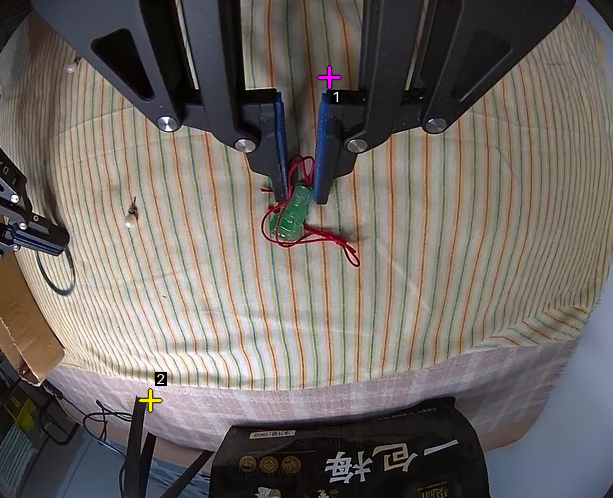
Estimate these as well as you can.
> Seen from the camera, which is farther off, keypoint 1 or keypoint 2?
Keypoint 2.
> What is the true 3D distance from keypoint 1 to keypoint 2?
32.4 centimeters or so.
